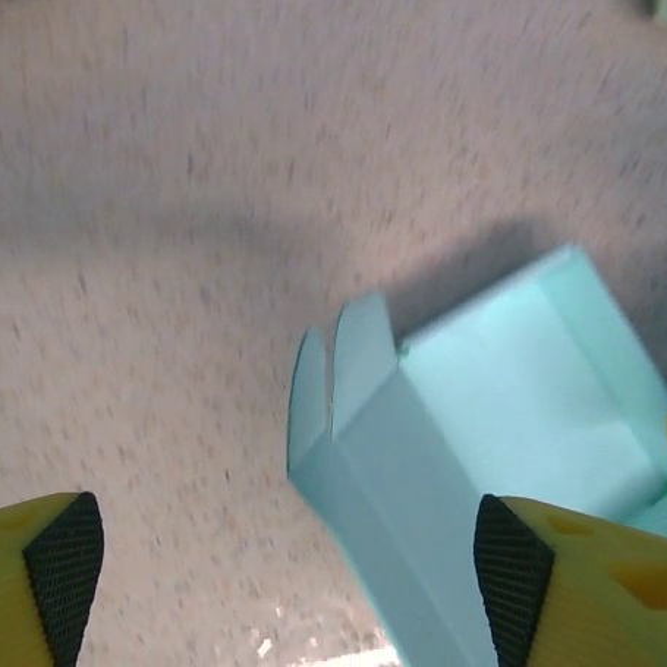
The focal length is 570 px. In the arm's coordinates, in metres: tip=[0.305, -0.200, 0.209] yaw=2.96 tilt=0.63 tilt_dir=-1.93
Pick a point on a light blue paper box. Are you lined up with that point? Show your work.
Light blue paper box: pixel (529, 395)
Going straight down, the gripper lands at: (239, 440)
Gap right in the image ≈ 0.155 m
Gap up in the image ≈ 0.023 m
Image right, in the arm's axes = (cos(yaw), sin(yaw)) = (cos(2.96), sin(2.96)) = (-0.984, 0.181)
Image up, in the arm's axes = (-sin(yaw), cos(yaw)) = (-0.181, -0.984)
Move = gap right × image right + gap up × image up = 0.155 × (-0.984, 0.181) + 0.023 × (-0.181, -0.984) = (-0.157, 0.005) m
Goal = tip + move = (0.305, -0.200) + (-0.157, 0.005) = (0.148, -0.195) m
Distance to move = √((-0.157)² + 0.005²) = 0.157 m
Lined up (within 0.02 m)? 0.157 ≥ 0.02, so no
